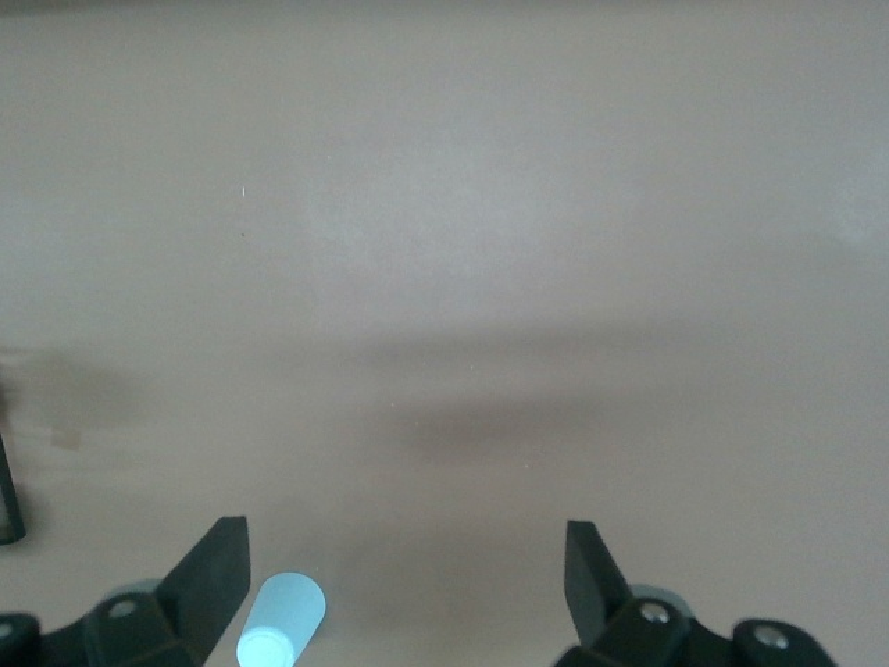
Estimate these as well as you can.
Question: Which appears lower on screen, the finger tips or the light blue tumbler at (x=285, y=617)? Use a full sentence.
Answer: The light blue tumbler at (x=285, y=617) is lower in the photo.

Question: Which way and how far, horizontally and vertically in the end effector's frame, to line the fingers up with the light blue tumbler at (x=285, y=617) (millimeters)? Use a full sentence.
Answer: The alignment correction needed for the light blue tumbler at (x=285, y=617) in the end effector's frame is 146 mm left and 258 mm down.

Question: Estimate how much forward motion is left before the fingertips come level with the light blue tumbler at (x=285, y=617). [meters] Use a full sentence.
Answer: The axial distance from the jaws to the light blue tumbler at (x=285, y=617) is 0.33 m.

